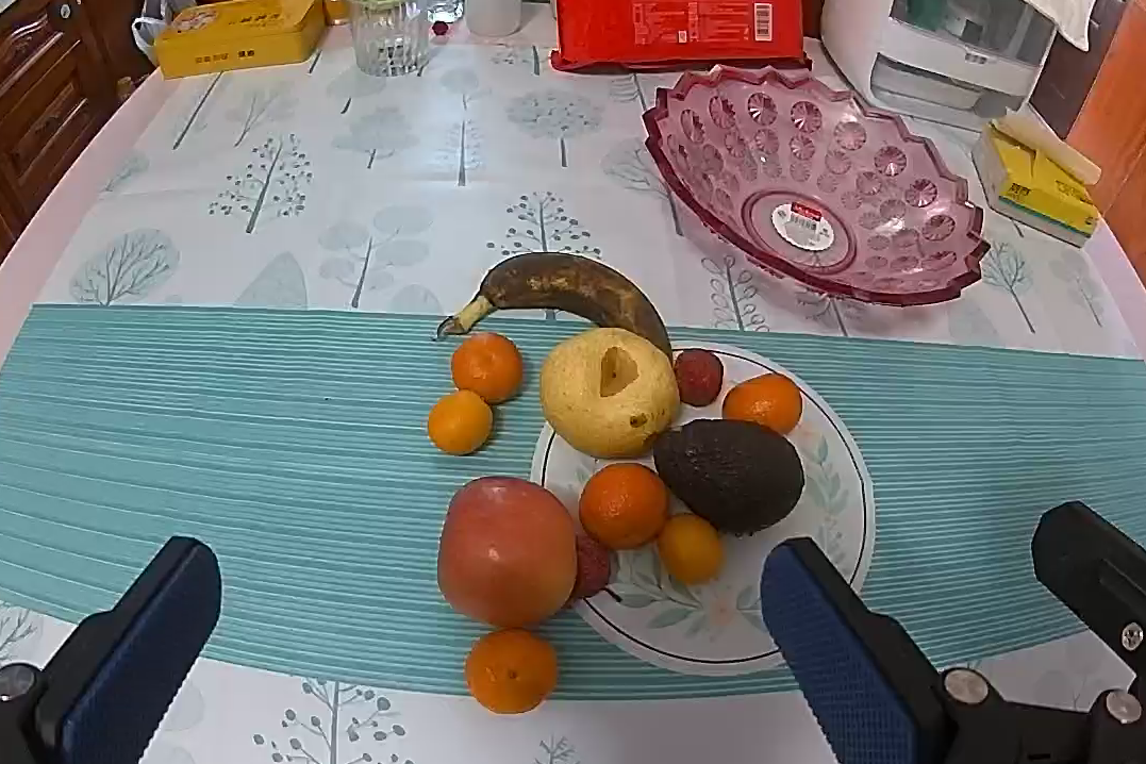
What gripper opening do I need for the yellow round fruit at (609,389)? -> 0.071 m
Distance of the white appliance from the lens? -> 0.496 m
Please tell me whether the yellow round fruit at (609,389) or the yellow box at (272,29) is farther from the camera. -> the yellow box
